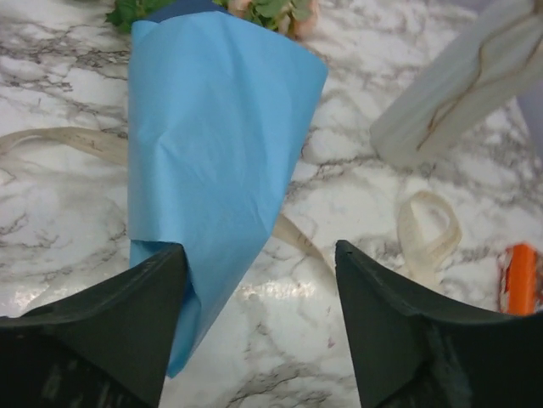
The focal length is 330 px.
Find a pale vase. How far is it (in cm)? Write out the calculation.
Pixel: (462, 85)
Edge pixels: (441, 52), (488, 114)
Size in the image = √((488 − 441)² + (114 − 52)²) = 78 px
Physical size ≈ 7.6 cm
Depth = focal length × physical size / size in the image = 330 × 7.6 / 78 = 32.2 cm
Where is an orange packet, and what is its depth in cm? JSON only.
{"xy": [518, 276], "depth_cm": 39.9}
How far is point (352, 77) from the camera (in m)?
0.467
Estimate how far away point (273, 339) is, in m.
0.301
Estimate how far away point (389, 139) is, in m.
0.400
